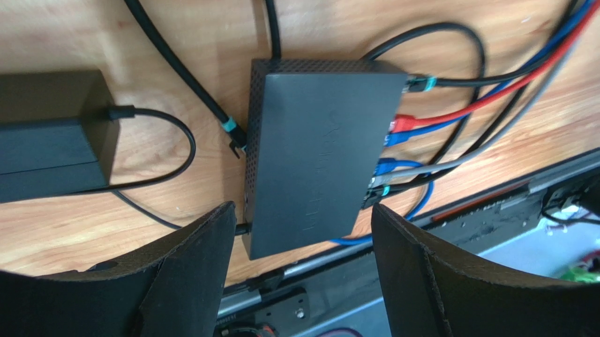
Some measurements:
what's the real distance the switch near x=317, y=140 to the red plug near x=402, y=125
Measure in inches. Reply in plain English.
A straight line from the switch near x=317, y=140 to the red plug near x=402, y=125 would be 3.6 in long.
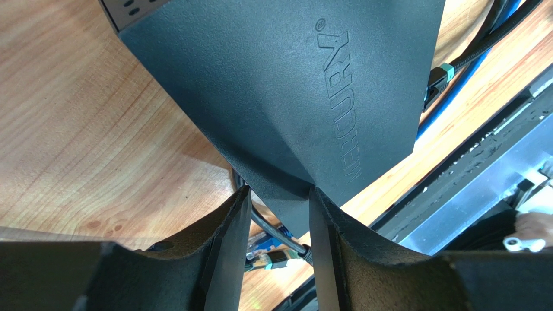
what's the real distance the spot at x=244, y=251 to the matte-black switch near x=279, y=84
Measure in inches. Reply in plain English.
A straight line from the spot at x=244, y=251 to the matte-black switch near x=279, y=84 would be 2.8 in long.
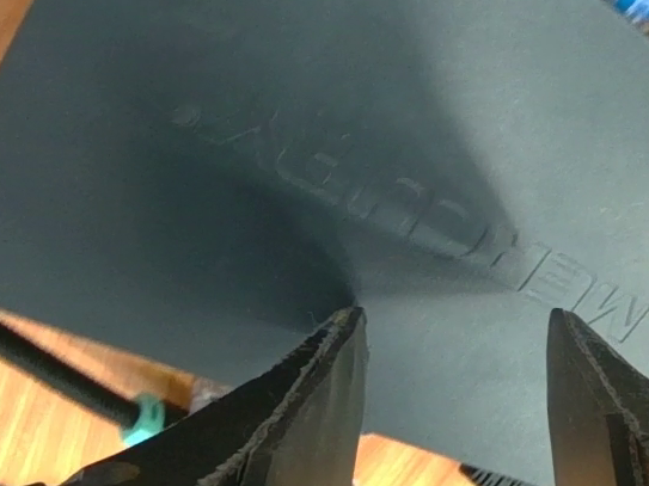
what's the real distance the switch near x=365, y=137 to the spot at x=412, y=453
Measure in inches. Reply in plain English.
A straight line from the switch near x=365, y=137 to the spot at x=412, y=453 would be 4.5 in long.
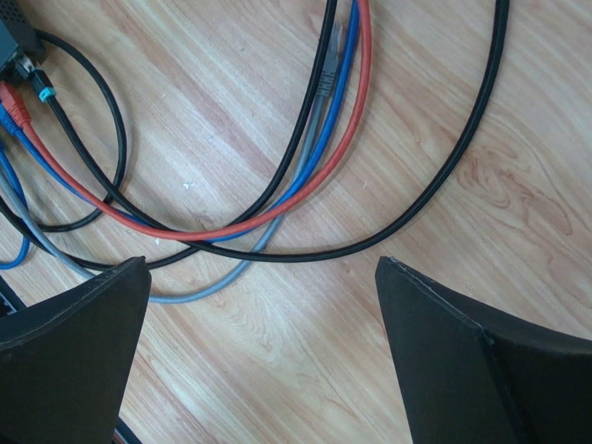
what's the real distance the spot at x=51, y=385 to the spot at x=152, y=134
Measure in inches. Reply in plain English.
A straight line from the spot at x=51, y=385 to the spot at x=152, y=134 would be 9.6 in long.
